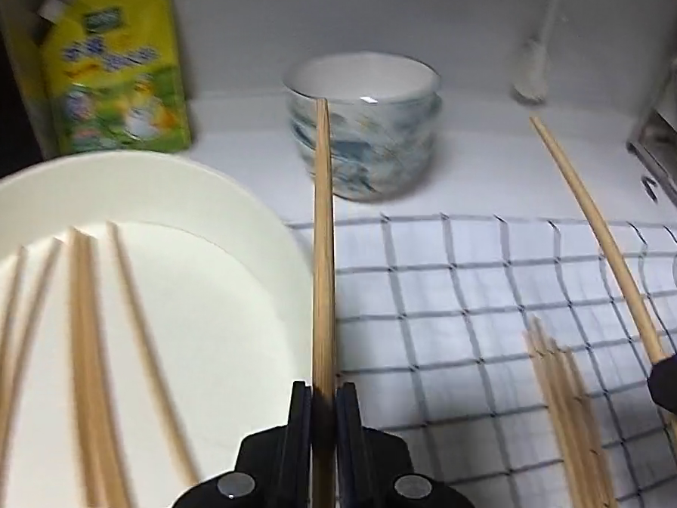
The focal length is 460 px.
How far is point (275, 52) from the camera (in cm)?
39.1
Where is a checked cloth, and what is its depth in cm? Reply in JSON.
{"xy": [475, 302], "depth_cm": 32.2}
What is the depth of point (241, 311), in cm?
28.0
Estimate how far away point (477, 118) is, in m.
0.459
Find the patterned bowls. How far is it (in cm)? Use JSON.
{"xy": [369, 128], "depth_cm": 30.5}
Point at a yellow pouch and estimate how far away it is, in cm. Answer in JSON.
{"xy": [112, 75], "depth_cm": 35.5}
